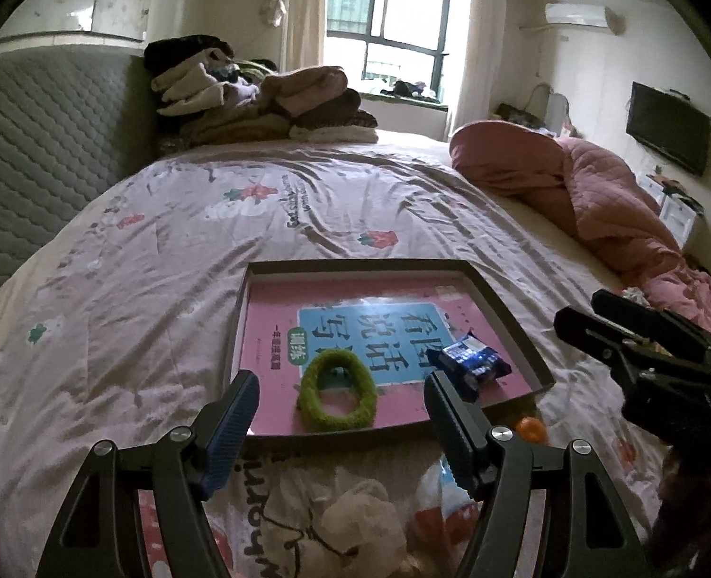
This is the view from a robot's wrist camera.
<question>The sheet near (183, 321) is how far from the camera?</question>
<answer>28.4 cm</answer>
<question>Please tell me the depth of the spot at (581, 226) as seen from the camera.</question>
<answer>55.3 cm</answer>
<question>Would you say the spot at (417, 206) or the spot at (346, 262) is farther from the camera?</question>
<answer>the spot at (417, 206)</answer>
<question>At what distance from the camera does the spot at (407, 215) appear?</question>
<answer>55.5 cm</answer>
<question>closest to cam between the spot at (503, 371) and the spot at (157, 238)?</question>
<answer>the spot at (503, 371)</answer>
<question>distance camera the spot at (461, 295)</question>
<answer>37.5 cm</answer>
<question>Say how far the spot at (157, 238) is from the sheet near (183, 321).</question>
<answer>22.2 cm</answer>
